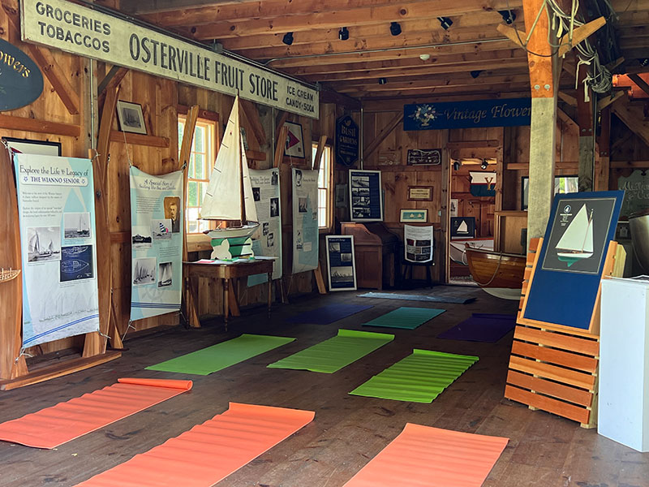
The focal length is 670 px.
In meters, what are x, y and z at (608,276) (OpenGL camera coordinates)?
(1.77, -0.20, -4.15)

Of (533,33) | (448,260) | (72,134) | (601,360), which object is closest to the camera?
(601,360)

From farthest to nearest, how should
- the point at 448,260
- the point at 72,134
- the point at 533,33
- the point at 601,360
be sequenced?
the point at 448,260 → the point at 72,134 → the point at 533,33 → the point at 601,360

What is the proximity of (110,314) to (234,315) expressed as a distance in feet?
7.28

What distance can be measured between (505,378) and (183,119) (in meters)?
4.48

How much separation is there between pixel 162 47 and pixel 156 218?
165cm

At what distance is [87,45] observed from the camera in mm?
5363

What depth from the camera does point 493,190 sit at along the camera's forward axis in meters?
16.3

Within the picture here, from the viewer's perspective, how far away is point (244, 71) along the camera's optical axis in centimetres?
741

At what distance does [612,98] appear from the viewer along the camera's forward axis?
8609mm

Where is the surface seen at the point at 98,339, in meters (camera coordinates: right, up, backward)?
(-1.97, -0.84, -5.80)

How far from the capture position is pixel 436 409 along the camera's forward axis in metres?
4.42

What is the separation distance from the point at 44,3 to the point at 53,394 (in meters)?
2.91

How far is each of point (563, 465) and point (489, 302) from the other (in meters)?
6.19

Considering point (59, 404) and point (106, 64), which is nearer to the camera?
point (59, 404)

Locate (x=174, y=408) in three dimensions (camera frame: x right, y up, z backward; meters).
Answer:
(-0.99, -1.09, -4.41)

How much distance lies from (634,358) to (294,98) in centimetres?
579

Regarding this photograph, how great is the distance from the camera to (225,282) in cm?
716

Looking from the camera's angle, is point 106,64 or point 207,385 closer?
point 207,385

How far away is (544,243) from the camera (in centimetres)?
470

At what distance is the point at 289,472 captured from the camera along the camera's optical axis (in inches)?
131

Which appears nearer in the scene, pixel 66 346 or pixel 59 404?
pixel 59 404

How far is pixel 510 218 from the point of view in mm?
10438
